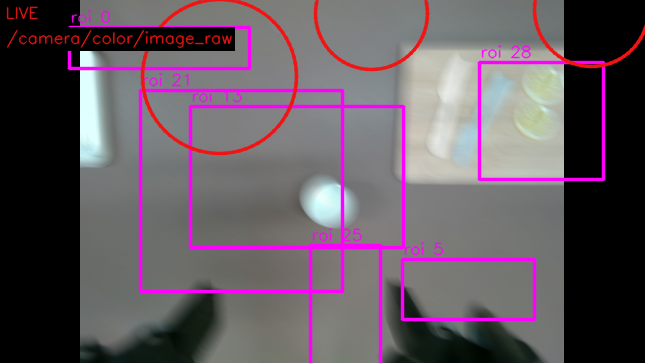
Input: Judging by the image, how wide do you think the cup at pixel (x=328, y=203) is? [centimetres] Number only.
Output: 8.1
